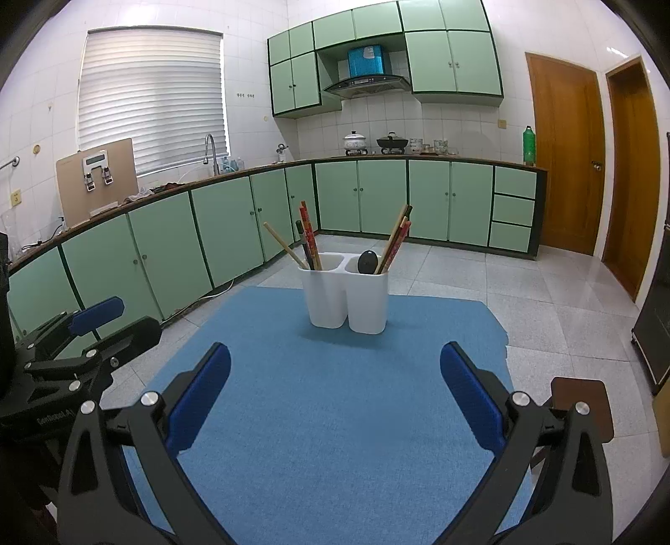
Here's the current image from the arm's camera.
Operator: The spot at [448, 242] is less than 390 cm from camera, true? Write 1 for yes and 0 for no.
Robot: 1
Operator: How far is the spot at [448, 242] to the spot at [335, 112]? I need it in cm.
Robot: It comes to 181.0 cm.
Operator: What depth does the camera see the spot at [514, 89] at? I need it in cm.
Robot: 142.8 cm, roughly.
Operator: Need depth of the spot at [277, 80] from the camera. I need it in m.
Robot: Around 2.065 m.
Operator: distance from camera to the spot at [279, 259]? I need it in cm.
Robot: It's about 207.3 cm away.
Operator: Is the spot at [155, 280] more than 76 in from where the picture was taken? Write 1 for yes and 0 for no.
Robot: 0
